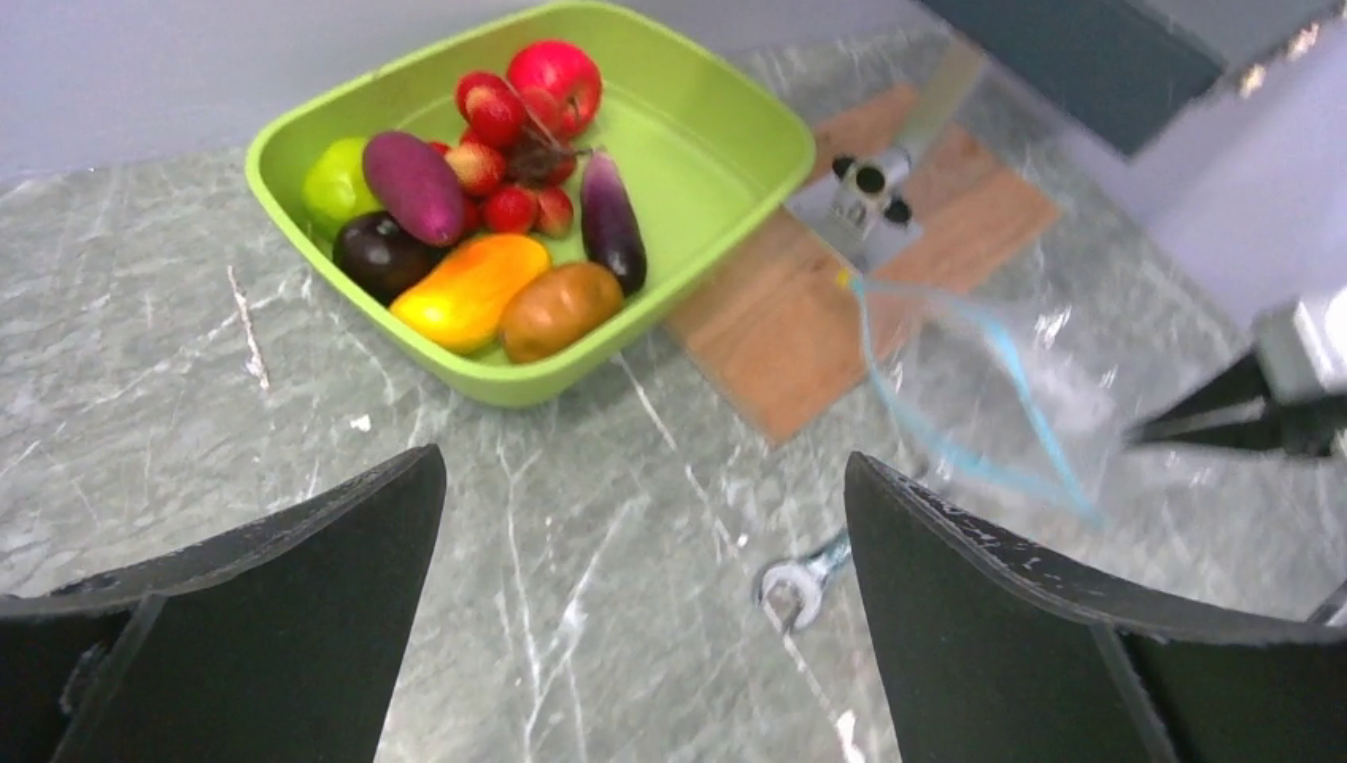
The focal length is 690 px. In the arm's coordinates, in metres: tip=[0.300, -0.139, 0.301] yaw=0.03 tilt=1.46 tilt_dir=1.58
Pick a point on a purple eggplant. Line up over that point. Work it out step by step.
Purple eggplant: at (610, 229)
Spot straight below the gripper: (552, 687)
Error right in the picture ≈ 0.007 m
Error up in the picture ≈ 0.294 m
Picture right, in the arm's axes = (cos(yaw), sin(yaw)) = (cos(0.03), sin(0.03)) = (1.000, 0.030)
Picture up, in the arm's axes = (-sin(yaw), cos(yaw)) = (-0.030, 1.000)
Move = error right × picture right + error up × picture up = 0.007 × (1.000, 0.030) + 0.294 × (-0.030, 1.000) = (-0.002, 0.294) m
Goal = tip + move = (0.300, -0.139) + (-0.002, 0.294) = (0.298, 0.155) m
Distance to move = √((-0.002)² + 0.294²) = 0.294 m
Already lined up (within 0.02 m)? 0.294 ≥ 0.02, so no
